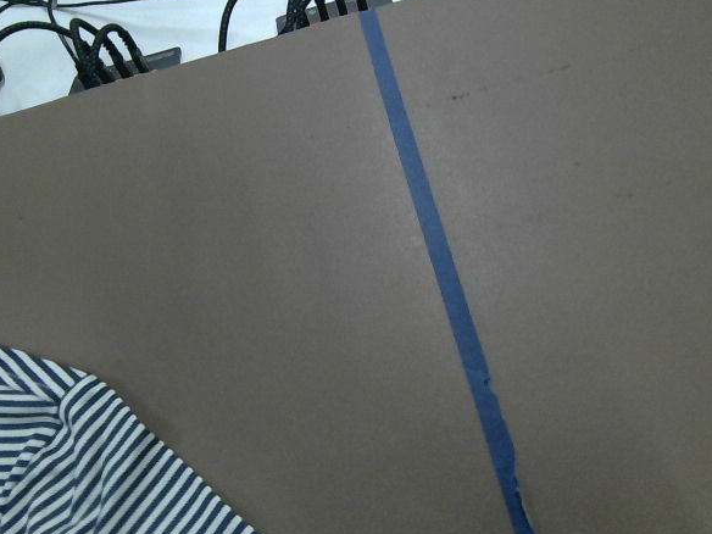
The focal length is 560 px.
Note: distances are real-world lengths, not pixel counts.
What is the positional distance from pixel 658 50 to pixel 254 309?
0.818ft

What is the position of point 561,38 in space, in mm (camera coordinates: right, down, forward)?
(112, -125, 309)

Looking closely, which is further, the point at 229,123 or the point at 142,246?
the point at 229,123

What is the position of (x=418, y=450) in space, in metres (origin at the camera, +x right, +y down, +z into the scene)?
(0.026, 0.077, 0.238)

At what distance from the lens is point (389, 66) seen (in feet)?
1.042

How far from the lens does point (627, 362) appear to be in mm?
241

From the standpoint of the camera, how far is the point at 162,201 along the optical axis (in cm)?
30.3

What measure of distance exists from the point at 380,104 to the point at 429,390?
0.515ft

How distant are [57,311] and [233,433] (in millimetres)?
116

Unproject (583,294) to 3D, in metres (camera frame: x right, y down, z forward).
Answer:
(0.102, 0.012, 0.254)

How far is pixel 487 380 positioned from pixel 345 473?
0.072m

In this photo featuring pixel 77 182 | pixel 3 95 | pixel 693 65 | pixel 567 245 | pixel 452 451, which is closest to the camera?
pixel 452 451

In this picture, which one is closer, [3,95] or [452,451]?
[452,451]

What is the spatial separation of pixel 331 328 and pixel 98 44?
0.273 m

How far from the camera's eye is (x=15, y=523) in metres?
0.249

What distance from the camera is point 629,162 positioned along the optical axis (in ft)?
0.904

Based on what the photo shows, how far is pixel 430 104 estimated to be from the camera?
30.4 cm

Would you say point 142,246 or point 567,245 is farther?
point 142,246

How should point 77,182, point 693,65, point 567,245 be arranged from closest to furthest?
point 567,245, point 693,65, point 77,182

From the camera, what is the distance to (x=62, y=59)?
0.492 m

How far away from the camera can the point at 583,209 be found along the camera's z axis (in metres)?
0.270

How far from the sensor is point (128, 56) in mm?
462

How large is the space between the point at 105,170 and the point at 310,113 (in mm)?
120
